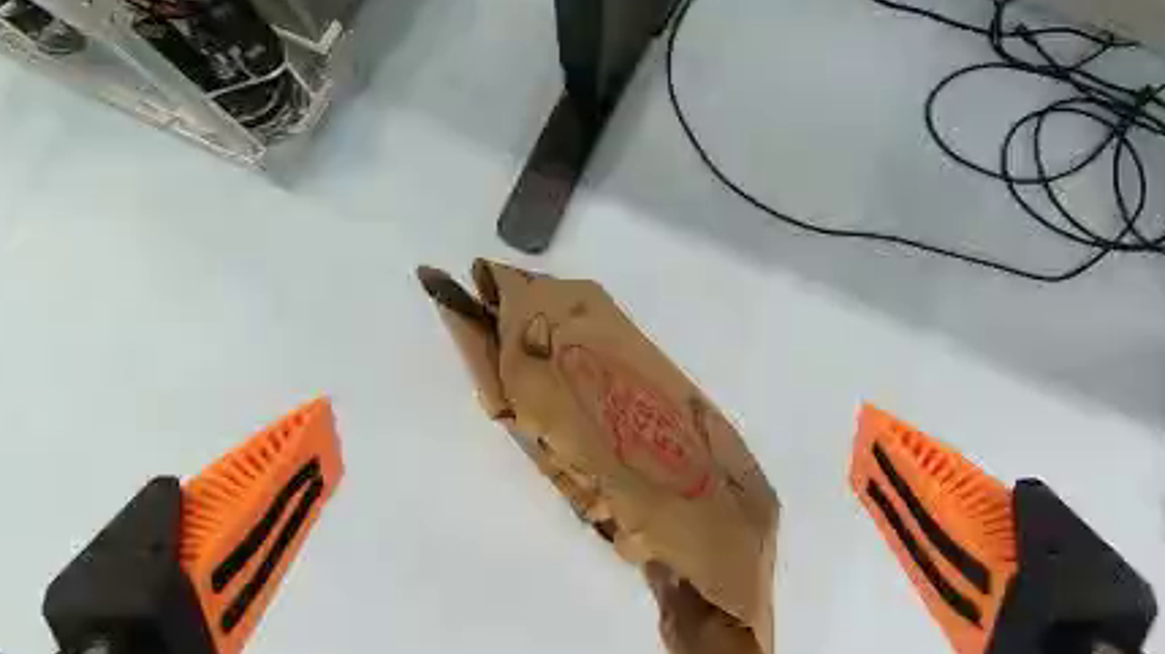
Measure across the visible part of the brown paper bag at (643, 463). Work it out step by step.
Real span ≈ 34.4 cm
Edges: (493, 261), (775, 640)
Span in pixels = √((775 − 493)² + (640 − 261)²) = 472 px
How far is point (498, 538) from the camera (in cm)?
74.0
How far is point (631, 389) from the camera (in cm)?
62.6
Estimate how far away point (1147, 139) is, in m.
0.862
